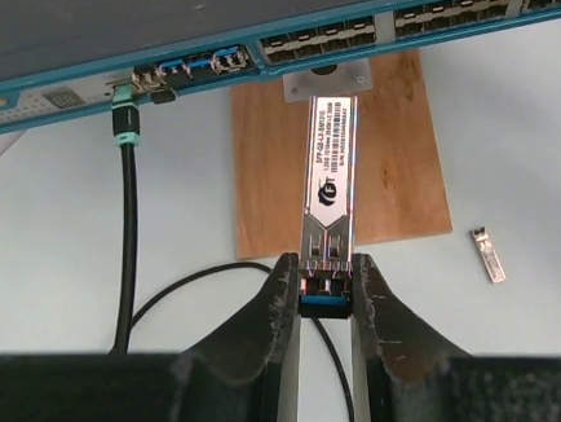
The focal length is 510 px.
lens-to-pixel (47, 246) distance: 58.7 centimetres.
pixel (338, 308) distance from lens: 13.8 centimetres.
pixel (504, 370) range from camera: 3.3 centimetres.
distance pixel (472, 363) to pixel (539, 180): 53.4 centimetres.
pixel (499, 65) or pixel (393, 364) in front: Pixel (393, 364).
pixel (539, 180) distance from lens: 50.0 centimetres.
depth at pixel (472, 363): 3.3 centimetres.
